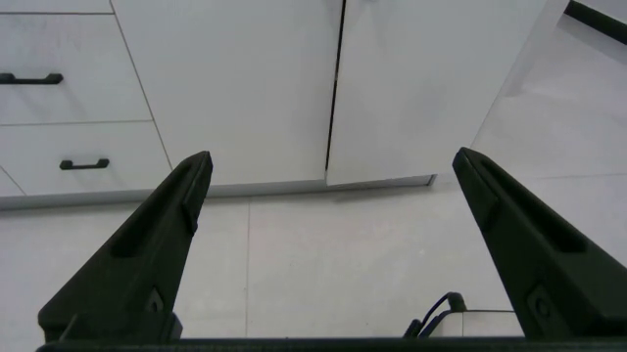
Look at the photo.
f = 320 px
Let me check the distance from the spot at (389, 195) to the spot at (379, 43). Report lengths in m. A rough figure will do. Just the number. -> 0.48
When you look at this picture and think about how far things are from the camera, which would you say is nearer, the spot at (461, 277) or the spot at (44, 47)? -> spot at (44, 47)
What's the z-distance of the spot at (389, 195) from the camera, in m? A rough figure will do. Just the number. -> 0.96
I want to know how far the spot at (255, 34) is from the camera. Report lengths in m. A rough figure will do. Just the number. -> 0.57
